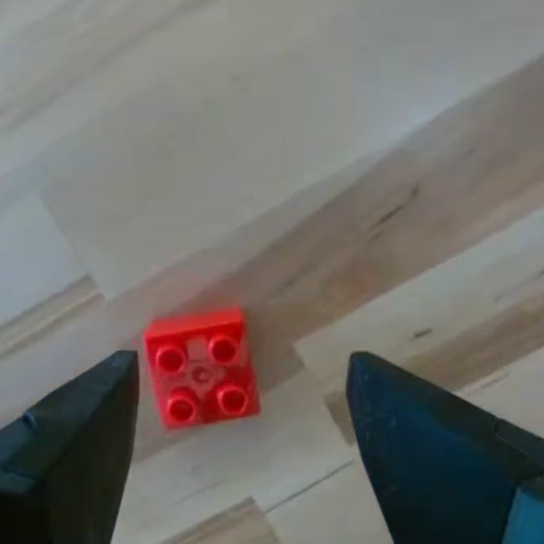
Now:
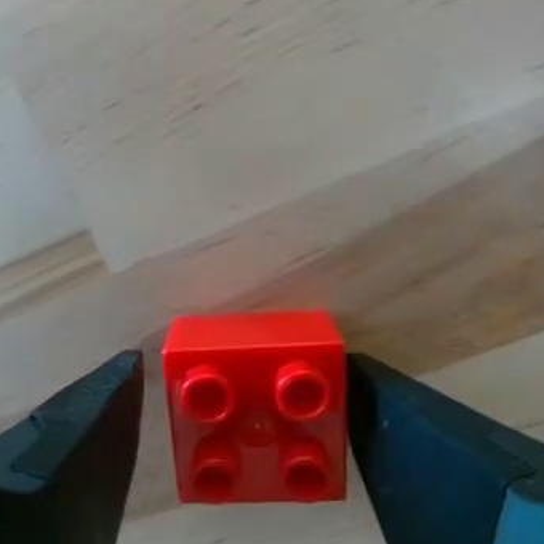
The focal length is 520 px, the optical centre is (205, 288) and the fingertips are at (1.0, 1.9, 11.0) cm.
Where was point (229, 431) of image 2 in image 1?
[188, 379]
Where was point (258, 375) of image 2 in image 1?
[198, 344]
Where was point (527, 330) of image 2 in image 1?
[358, 303]
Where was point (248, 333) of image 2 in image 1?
[192, 321]
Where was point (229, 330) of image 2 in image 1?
[181, 321]
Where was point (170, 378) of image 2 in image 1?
[149, 352]
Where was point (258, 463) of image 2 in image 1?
[205, 396]
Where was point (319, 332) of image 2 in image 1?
[232, 316]
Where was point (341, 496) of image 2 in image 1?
[258, 411]
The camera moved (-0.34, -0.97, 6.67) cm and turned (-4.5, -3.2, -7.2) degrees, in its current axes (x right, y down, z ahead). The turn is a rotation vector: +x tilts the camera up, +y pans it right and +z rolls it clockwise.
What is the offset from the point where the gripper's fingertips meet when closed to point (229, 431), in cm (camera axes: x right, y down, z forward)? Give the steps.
Same point in image 1: (188, 379)
Lens distortion: small
Without the rotation = (188, 379) rotated by (4.5, 3.2, 7.2) degrees = (208, 336)
Parallax in y = 336 - 431 = -95 px
Pixels from centre = 336 - 288 = 48 px
Depth = (focal length * move down - pixels from centre * move ahead) / parallax = (520 * (-0.97) - 48 * 6.67) / (-95) = (-504.4 - 320.16) / (-95) = -824.56 / (-95) = 8.7 cm
Right of the camera = (x - centre x) * depth / focal length = (229 - 205) * 8.7 / 520 = 0.4 cm
Down from the camera = (y - centre y) * depth / focal length = (431 - 288) * 8.7 / 520 = 2.4 cm
Offset = (right, down, depth) - fingertips = (0.4, 2.4, 8.7) - (1.0, 1.9, 11.0) = (-0.6, 0.5, -2.3) cm
If I closed now, would that point be between the fingertips? yes
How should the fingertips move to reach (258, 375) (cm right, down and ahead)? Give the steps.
Same point in image 1: (198, 344)
Lens distortion: small
Without the rotation = (198, 344) rotated by (4.5, 3.2, 7.2) degrees = (223, 304)
Parallax in y = 304 - 375 = -71 px
Pixels from centre = 304 - 288 = 16 px
Depth = (focal length * move down - pixels from centre * move ahead) / parallax = (520 * (-0.97) - 16 * 6.67) / (-71) = (-504.4 - 106.72) / (-71) = -611.12 / (-71) = 8.6 cm
Right of the camera = (x - centre x) * depth / focal length = (258 - 205) * 8.6 / 520 = 0.9 cm
Down from the camera = (y - centre y) * depth / focal length = (375 - 288) * 8.6 / 520 = 1.4 cm
Offset = (right, down, depth) - fingertips = (0.9, 1.4, 8.6) - (1.0, 1.9, 11.0) = (-0.1, -0.5, -2.4) cm
If I closed now, would that point be between the fingertips? maybe
